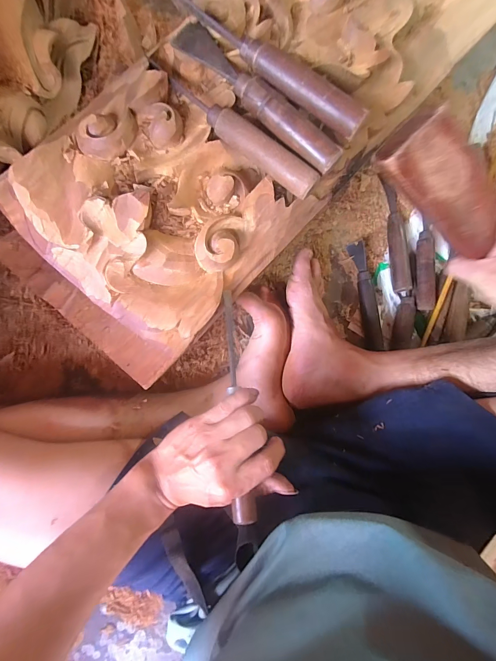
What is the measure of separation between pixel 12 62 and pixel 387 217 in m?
0.54

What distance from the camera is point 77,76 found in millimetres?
428

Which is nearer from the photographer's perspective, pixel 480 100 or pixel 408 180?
pixel 408 180

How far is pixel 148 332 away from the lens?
0.33 metres

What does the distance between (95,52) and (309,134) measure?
1.218 feet

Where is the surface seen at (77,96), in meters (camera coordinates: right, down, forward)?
(-0.234, -0.319, 0.442)

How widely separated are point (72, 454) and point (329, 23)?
550 millimetres

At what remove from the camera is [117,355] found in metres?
0.50

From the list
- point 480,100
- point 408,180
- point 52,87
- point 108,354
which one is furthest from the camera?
point 480,100

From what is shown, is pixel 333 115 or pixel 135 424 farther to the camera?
pixel 135 424

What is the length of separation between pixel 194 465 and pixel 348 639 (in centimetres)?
16.1

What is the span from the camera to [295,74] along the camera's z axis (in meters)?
0.30

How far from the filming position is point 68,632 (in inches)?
9.48

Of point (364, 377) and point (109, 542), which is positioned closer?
point (109, 542)

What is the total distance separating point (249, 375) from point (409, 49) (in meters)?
0.43

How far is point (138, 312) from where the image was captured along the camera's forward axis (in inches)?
12.71

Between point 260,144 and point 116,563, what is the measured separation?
1.279ft

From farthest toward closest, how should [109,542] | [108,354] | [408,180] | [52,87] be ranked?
[108,354]
[52,87]
[408,180]
[109,542]

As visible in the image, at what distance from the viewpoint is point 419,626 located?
21.0 cm

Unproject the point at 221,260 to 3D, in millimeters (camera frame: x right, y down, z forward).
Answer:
(-27, -70, 323)

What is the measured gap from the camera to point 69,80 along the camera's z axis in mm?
427

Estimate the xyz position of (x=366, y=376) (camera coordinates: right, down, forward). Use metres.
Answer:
(0.154, 0.060, 0.420)

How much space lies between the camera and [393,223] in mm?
523
